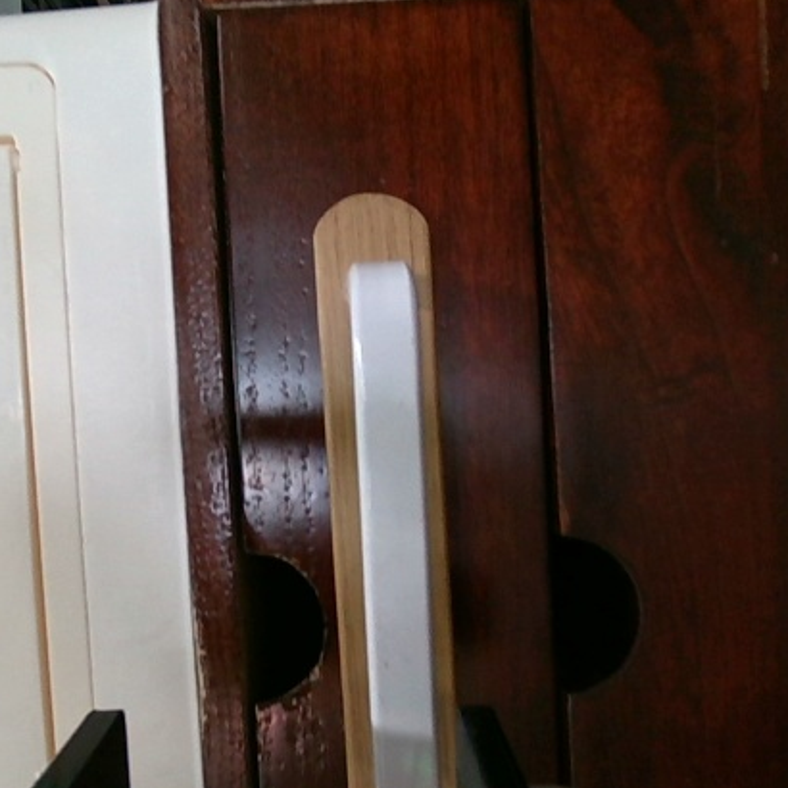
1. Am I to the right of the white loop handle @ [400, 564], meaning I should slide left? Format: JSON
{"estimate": false}
